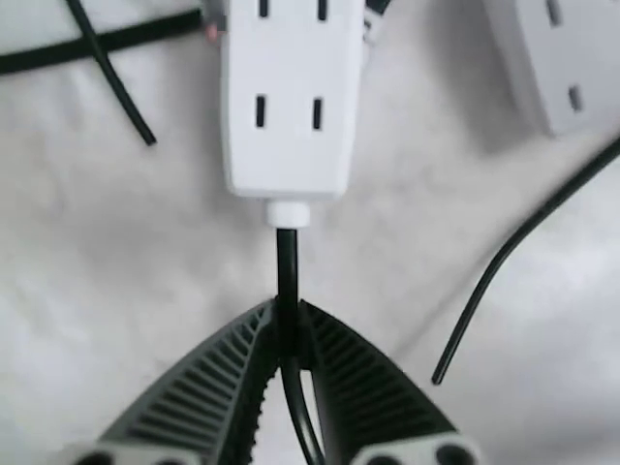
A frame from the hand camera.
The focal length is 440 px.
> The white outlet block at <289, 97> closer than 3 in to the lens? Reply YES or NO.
NO.
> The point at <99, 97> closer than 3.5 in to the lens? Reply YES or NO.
NO.
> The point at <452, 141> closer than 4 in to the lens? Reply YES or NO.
NO.
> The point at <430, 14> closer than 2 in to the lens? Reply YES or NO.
NO.
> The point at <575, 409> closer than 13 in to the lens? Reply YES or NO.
YES.
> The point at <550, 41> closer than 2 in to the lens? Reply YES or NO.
NO.
